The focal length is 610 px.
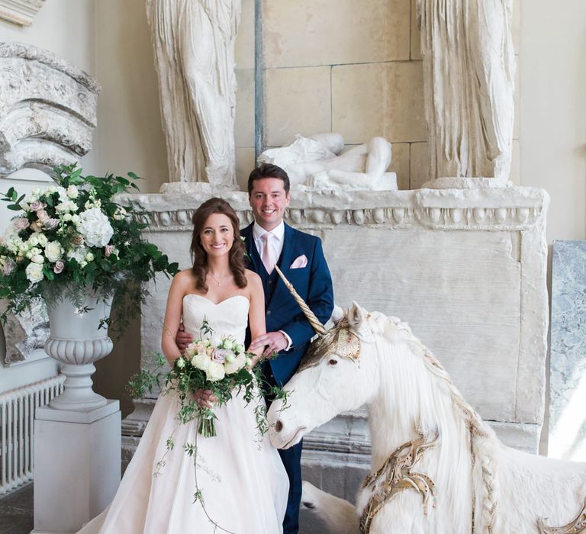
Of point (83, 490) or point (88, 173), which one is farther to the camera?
point (88, 173)

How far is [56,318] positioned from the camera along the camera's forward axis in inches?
105

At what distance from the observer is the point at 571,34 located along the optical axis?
353 cm

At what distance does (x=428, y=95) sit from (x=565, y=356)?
1.66 m

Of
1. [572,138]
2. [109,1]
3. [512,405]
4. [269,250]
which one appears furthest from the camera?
[109,1]

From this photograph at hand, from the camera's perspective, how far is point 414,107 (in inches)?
147

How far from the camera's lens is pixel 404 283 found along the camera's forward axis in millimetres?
3068

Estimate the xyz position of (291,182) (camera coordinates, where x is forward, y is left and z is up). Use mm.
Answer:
(3393, 11, 468)

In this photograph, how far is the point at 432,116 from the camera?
3.33m

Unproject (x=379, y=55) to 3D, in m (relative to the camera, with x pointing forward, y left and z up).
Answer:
(3.77, -0.53, 1.31)

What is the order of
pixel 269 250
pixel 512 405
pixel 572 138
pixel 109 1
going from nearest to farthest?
pixel 269 250
pixel 512 405
pixel 572 138
pixel 109 1

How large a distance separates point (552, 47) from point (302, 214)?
71.1 inches

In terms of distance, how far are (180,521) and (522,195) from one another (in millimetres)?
2060

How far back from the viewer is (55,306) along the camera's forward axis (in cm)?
261

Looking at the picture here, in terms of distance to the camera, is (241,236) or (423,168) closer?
(241,236)

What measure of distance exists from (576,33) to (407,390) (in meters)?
2.75

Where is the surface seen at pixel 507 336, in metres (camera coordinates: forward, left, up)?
(2.95, -1.04, -0.33)

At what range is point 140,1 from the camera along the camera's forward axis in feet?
13.7

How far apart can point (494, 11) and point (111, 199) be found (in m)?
2.12

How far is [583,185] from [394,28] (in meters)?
1.46

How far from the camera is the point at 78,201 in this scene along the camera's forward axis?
255 cm

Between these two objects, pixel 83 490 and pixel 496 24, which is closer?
pixel 83 490

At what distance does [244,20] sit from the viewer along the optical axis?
3.97m
